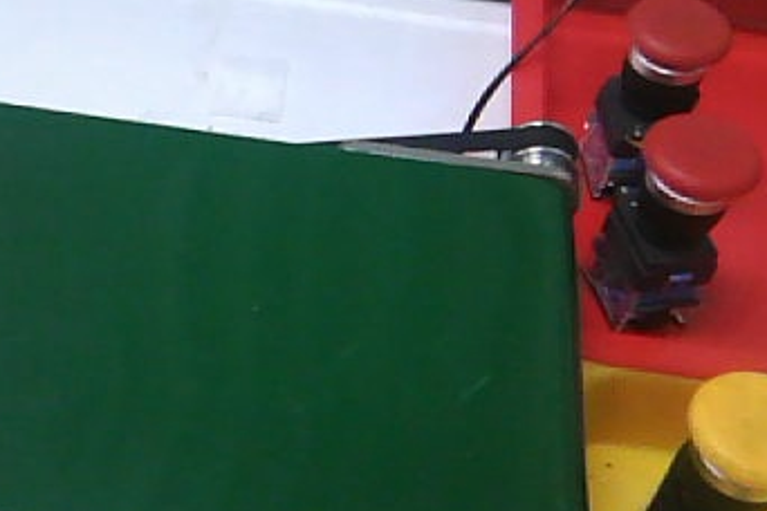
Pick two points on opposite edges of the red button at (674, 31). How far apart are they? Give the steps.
Real size ≈ 3.6 cm
Edges: (627, 15), (727, 49)
Size in the image = √((727 - 627)² + (49 - 15)²) = 106 px
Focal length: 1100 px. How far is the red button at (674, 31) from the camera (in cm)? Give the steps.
Distance from the camera = focal length · real size / size in the image = 1100 · 3.6 / 106 = 37.4 cm
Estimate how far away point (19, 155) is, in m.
0.349
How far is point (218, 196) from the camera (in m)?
0.344
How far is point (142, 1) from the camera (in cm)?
51.6
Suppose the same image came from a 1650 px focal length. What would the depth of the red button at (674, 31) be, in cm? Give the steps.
Distance from the camera = focal length · real size / size in the image = 1650 · 3.6 / 106 = 56.0 cm
